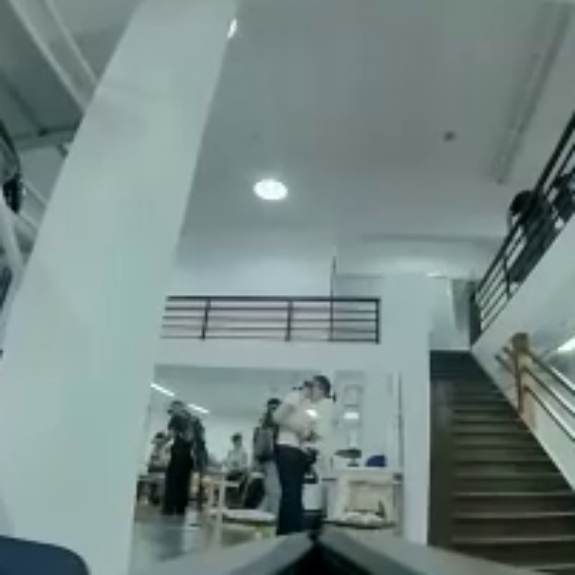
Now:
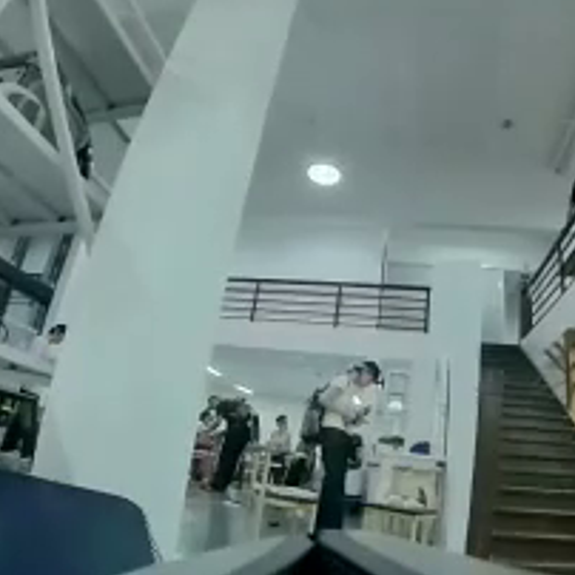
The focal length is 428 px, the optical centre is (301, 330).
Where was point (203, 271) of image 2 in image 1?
[138, 304]
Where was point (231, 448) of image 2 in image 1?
[181, 470]
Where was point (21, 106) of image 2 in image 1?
out of view
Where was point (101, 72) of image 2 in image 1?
[31, 98]
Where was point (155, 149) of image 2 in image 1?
[84, 180]
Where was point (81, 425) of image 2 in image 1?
[18, 470]
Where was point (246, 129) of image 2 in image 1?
[179, 155]
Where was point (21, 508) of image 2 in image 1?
out of view
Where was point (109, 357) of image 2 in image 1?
[45, 393]
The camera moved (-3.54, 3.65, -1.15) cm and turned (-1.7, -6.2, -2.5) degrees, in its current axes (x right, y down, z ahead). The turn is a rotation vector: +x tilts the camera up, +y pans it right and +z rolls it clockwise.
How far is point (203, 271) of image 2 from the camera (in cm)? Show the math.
In image 1: (138, 304)
Lens distortion: too large to triangulate
Depth by eye ≈ 97.5 cm
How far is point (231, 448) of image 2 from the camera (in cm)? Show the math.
In image 1: (181, 470)
Lens distortion: too large to triangulate
Depth by eye ≈ 349.6 cm
